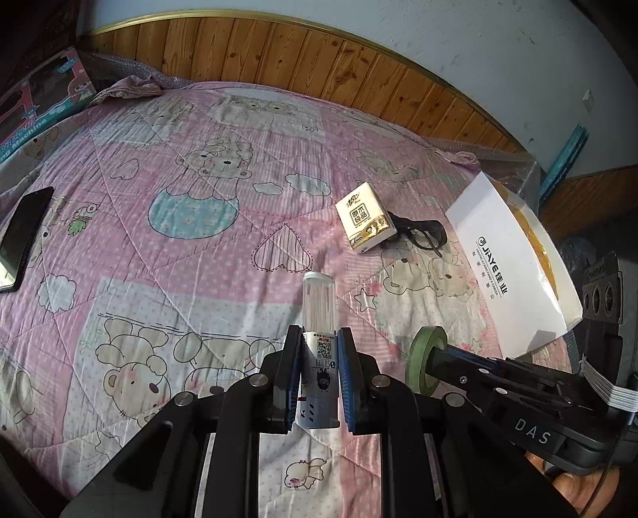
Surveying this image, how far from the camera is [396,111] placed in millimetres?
575

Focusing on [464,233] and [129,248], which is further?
[464,233]

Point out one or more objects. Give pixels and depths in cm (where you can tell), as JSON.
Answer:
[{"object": "tissue pack", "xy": [365, 217], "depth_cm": 27.8}, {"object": "wooden headboard", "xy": [319, 51]}, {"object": "white container", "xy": [514, 271], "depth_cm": 28.0}, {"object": "dark phone", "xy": [24, 235]}]

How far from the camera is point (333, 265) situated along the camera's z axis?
0.270 metres

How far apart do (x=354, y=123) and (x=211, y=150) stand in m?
0.396

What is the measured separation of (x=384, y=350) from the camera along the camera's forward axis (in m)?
0.232

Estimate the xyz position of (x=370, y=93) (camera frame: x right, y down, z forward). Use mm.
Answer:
(139, -479, 530)

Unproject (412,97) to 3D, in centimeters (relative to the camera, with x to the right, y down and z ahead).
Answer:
(26.4, -49.0, 53.2)

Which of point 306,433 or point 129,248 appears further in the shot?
point 129,248

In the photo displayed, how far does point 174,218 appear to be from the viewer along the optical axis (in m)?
0.236

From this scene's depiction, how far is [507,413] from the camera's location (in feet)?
0.214

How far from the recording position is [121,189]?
22.8 cm

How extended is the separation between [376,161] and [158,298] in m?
0.444

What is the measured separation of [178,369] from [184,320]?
44 mm

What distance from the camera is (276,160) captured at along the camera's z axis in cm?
35.1

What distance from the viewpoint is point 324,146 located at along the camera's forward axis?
421mm

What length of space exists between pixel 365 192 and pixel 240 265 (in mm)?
170

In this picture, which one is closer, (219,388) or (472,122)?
(219,388)
